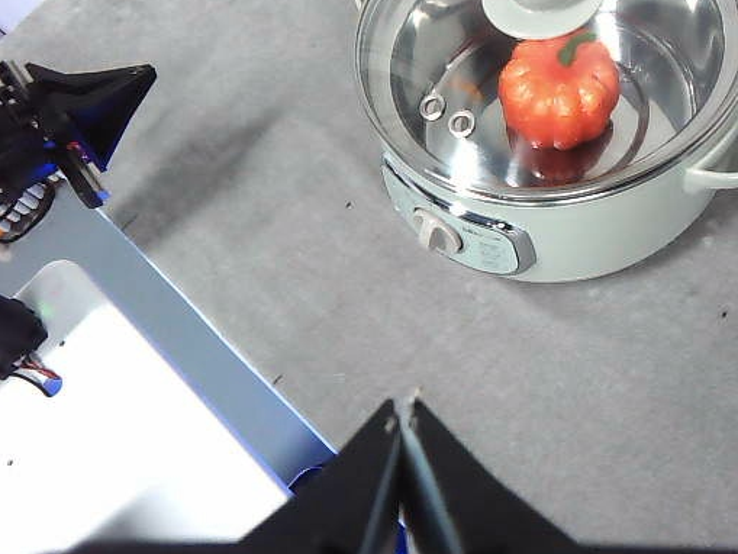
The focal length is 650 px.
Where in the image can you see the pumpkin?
(558, 89)

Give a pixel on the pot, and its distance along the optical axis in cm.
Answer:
[566,226], 37.8 cm

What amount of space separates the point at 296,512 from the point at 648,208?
1.135 ft

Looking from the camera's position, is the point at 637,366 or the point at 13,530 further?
the point at 13,530

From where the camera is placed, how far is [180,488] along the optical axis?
19.58 inches

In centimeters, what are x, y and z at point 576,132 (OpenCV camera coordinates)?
(13.7, -9.5, 42.8)

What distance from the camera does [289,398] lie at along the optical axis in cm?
50.6

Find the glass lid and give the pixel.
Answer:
[653,31]

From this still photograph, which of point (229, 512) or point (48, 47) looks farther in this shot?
point (48, 47)

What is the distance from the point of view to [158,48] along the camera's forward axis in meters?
0.697

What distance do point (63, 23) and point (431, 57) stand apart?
47.6 centimetres

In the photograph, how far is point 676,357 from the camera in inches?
17.21

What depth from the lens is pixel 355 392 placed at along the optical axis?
1.616 ft

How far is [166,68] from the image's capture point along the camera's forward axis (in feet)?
2.238

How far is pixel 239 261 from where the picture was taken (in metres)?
0.567

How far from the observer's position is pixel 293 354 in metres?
0.519

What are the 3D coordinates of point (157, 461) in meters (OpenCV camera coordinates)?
(-0.162, 0.142, 0.511)

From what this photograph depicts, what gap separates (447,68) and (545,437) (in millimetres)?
293

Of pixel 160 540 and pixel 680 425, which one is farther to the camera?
pixel 160 540

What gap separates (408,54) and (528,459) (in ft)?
0.980
